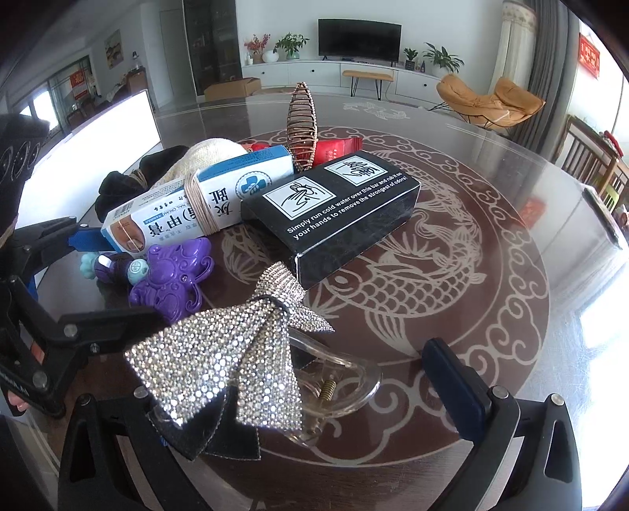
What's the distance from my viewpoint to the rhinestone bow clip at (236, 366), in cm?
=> 6.5 cm.
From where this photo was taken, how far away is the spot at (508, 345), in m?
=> 0.105 m.
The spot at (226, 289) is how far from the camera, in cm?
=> 13.1 cm.
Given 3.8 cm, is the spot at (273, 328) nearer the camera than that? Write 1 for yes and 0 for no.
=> 0
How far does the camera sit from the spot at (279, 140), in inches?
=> 9.7 in.
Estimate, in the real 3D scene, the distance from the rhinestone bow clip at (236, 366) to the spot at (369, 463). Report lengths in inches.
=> 2.9 in.
